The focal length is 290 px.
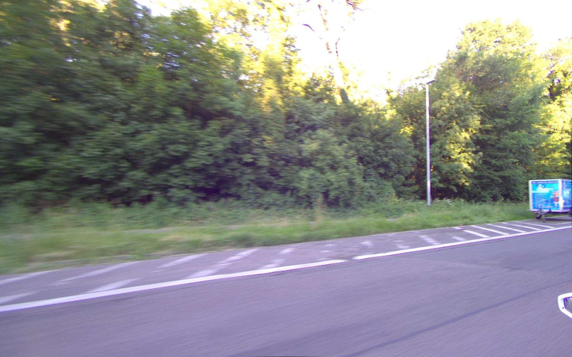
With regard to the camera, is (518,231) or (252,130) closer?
(518,231)

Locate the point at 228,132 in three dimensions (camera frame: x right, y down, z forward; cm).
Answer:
(-272, -212, 1333)

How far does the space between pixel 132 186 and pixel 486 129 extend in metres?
29.4

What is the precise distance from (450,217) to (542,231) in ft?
12.1

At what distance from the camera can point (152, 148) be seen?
1136 centimetres

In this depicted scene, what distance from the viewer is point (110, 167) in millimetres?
10879

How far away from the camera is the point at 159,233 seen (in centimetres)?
838

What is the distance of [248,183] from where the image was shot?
14.2m

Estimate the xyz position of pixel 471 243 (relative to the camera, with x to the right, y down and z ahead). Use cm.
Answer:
(507, 169, 814)

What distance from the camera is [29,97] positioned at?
966cm

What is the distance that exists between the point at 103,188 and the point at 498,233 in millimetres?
15164

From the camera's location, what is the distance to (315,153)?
51.5ft

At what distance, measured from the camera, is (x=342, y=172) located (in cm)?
1512

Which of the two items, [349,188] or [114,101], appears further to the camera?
[349,188]

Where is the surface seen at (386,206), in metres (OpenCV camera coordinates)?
(5.80, 1.47, 17.32)

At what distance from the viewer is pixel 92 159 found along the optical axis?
34.4ft

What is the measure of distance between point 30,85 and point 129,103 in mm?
3683

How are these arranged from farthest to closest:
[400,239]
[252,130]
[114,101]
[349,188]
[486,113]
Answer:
[486,113] > [349,188] > [252,130] > [114,101] > [400,239]

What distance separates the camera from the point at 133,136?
1168cm

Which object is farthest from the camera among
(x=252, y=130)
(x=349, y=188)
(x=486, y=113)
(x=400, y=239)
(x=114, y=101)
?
(x=486, y=113)

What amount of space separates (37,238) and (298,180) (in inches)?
413

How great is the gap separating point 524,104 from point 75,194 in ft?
105

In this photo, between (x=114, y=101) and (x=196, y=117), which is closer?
(x=114, y=101)
